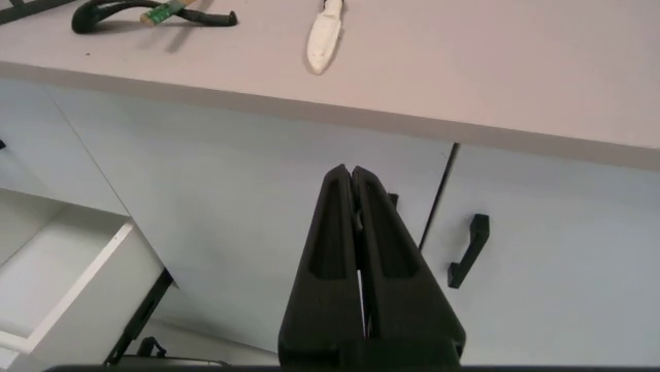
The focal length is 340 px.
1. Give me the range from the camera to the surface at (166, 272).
about 57.6 centimeters
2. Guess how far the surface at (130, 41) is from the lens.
about 35.1 centimeters
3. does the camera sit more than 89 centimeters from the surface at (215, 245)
no
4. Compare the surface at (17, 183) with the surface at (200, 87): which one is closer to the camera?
the surface at (200, 87)
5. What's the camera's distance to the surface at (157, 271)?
about 55.8 centimeters
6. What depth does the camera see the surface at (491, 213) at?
about 28.1 centimeters
